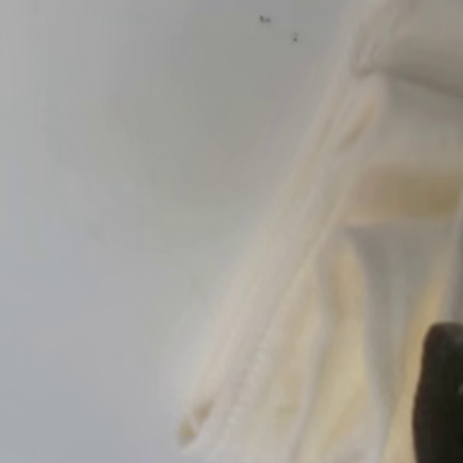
In this image, the cream towel at x=388, y=282 sits on the gripper's right.
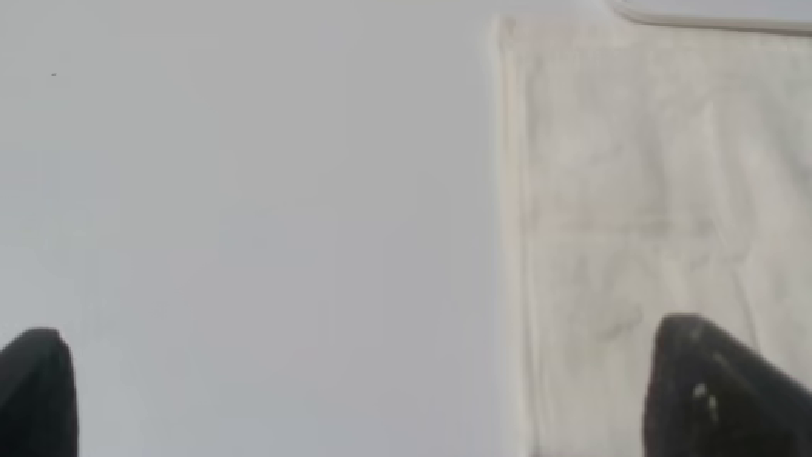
In this image, the cream towel at x=658, y=249 sits on the gripper's right.
